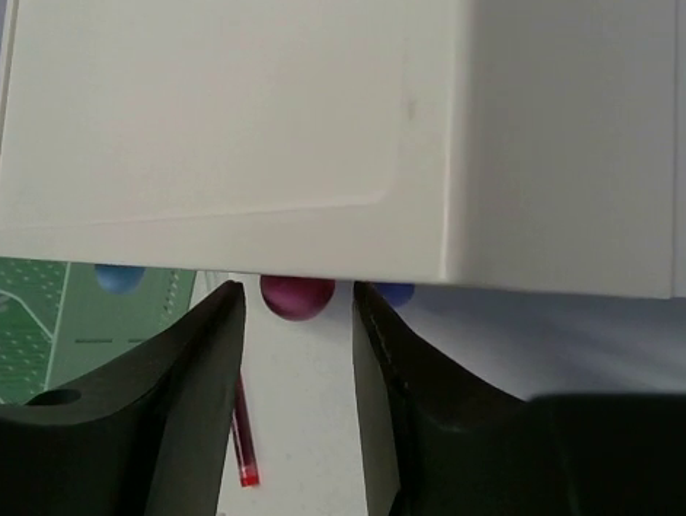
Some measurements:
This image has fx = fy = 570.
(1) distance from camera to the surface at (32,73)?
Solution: 19.9 centimetres
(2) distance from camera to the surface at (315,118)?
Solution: 8.4 centimetres
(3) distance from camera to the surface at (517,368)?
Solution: 22.9 centimetres
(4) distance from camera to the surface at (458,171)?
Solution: 6.6 centimetres
